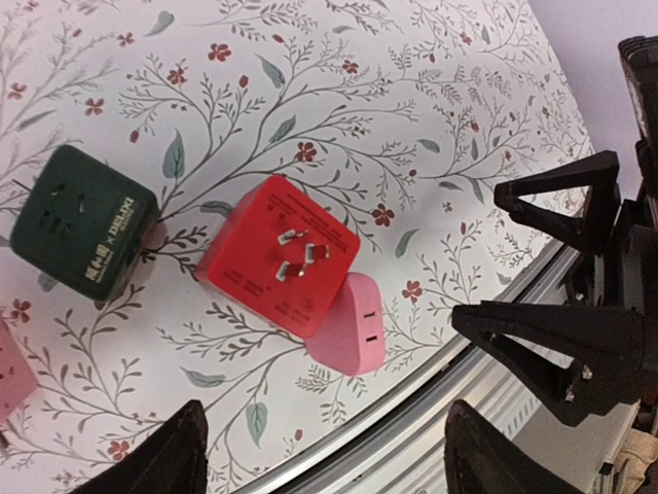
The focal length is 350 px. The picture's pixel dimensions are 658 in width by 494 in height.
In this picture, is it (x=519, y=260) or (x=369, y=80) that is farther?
(x=519, y=260)

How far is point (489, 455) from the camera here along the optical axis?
6.7 centimetres

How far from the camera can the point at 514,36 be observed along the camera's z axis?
0.385 m

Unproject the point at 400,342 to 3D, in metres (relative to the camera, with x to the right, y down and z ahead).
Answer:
(0.057, 0.077, 0.257)

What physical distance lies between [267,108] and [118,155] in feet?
0.341

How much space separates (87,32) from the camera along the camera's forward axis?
174mm

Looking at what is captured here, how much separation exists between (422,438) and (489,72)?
1.272 ft

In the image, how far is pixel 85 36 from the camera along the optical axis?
0.173 meters

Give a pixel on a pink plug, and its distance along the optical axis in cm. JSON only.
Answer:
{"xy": [351, 330], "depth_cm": 17.4}

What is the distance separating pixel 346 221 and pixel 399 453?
0.194 m

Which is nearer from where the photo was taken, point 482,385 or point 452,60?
point 482,385

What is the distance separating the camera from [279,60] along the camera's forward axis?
233mm

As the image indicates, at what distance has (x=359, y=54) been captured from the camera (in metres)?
0.264

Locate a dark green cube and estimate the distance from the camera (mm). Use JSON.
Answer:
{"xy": [82, 220], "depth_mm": 126}

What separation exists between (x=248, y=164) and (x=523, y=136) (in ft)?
1.066

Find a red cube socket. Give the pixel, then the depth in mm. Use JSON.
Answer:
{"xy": [278, 258], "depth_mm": 159}

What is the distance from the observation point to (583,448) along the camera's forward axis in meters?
0.412

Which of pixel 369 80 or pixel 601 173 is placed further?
pixel 369 80

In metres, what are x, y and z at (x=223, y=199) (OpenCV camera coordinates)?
(-0.063, -0.027, 0.210)

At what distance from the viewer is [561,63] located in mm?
488
